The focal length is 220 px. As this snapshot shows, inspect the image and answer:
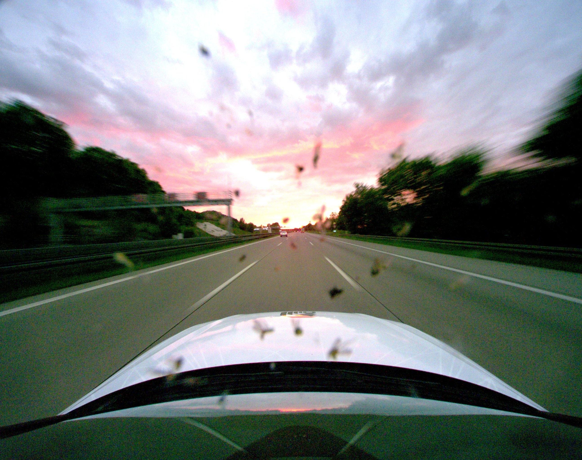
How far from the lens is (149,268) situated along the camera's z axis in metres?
9.86

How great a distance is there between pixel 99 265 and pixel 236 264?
17.0 feet

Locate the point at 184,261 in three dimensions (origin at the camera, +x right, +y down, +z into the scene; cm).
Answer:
(-603, 177, 1184)

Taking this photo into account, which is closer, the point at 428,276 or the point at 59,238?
the point at 428,276

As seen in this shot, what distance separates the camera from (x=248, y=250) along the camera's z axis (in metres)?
17.6

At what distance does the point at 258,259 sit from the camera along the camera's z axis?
1182 cm

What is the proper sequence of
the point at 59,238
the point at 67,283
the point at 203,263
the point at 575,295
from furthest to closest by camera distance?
the point at 59,238, the point at 203,263, the point at 67,283, the point at 575,295

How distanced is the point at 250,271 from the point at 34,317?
5.35 m

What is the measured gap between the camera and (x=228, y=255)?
14.5m

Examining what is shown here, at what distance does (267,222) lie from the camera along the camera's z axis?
194ft

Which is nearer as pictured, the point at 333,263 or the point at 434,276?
the point at 434,276

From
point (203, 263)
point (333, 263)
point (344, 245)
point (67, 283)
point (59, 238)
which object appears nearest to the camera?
point (67, 283)

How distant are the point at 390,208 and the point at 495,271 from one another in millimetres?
26610

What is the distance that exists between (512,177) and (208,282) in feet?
68.4

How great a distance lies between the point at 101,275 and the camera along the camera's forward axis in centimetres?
773

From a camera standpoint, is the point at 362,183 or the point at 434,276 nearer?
the point at 434,276

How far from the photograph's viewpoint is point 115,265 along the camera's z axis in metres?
9.49

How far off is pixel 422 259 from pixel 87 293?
12728 mm

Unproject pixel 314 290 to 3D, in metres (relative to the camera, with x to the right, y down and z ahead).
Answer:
(0.50, 1.55, 5.50)

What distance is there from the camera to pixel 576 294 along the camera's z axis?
475 cm

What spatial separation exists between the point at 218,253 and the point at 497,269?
1554cm

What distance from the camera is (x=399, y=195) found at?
25.5 meters

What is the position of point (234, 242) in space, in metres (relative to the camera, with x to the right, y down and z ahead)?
(-7.52, 1.69, 27.10)
